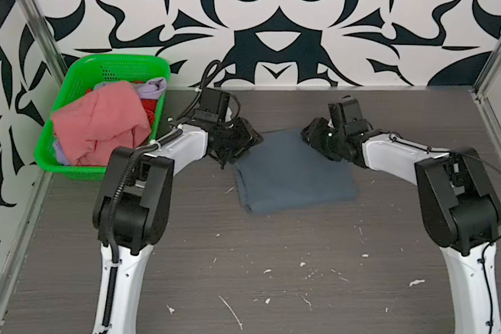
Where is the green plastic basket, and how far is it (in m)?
(87, 71), 1.177 m
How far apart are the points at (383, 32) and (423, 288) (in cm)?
63.8
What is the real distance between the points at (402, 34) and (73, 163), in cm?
87.6
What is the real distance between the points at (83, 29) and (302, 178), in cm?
68.1
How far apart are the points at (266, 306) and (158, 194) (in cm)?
38.5
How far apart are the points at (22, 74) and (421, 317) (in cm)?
104.1
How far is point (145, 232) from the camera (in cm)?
60.5
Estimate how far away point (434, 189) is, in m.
0.606
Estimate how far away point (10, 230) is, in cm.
101.4
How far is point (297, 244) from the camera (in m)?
0.941
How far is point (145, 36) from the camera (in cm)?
115.0
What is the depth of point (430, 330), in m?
0.826
